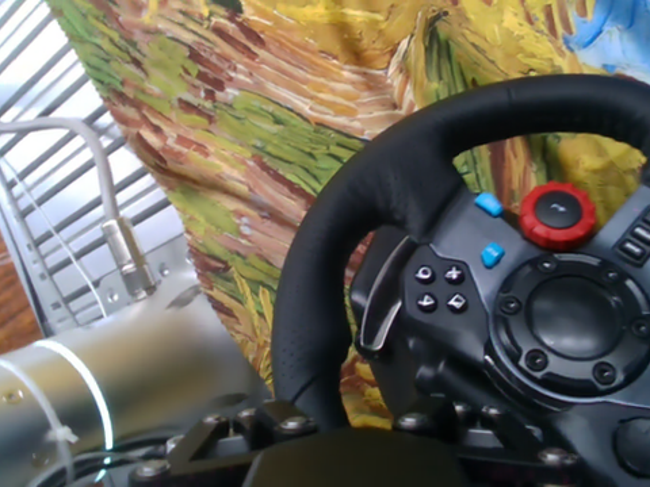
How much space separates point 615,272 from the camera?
270 mm

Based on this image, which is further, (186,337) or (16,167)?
(16,167)

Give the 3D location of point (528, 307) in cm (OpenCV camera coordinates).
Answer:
(9.2, 2.9, 27.2)

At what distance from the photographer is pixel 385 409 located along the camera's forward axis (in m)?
0.526

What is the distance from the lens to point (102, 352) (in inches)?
19.66

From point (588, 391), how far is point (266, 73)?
37.7cm

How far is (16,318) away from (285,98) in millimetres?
608

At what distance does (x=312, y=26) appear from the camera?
487 mm

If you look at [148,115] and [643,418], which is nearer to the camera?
[643,418]

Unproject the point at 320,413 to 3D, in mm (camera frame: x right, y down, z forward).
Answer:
(-2, 71, 257)

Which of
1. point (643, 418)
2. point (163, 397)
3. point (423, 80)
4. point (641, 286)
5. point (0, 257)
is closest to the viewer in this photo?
point (643, 418)

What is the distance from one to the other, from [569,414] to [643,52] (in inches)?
9.43

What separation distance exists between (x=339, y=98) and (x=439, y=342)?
265mm

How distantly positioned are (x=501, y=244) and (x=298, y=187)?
261 millimetres

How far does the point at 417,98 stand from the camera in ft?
1.465

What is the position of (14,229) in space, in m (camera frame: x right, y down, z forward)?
(-0.373, -0.017, 0.767)

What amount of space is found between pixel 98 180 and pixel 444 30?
41.3 centimetres

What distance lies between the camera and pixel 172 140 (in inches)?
23.29

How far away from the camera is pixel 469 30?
41.8 centimetres

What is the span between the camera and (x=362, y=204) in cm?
30.1

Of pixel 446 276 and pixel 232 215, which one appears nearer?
pixel 446 276

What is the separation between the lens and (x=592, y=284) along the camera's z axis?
270 millimetres

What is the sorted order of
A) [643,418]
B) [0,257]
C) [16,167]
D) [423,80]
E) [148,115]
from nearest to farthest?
1. [643,418]
2. [423,80]
3. [148,115]
4. [16,167]
5. [0,257]
